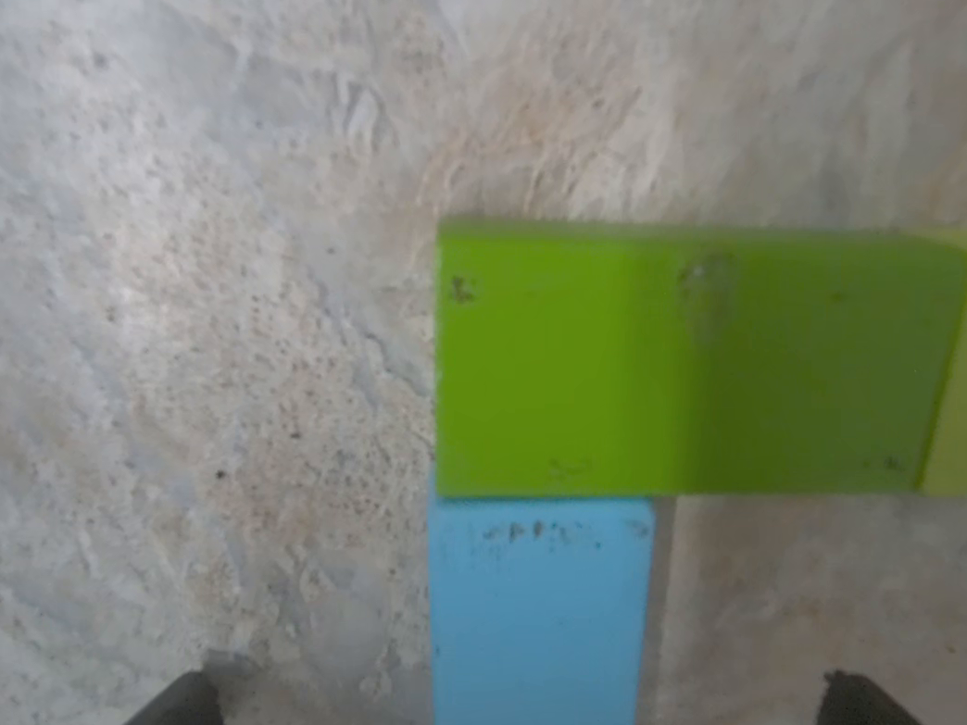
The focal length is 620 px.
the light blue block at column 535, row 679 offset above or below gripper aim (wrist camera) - 1.0 cm up.
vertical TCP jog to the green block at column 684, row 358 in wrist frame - 5.3 cm up.
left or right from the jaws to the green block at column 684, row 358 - Right.
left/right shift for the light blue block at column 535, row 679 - 0.2 cm right.
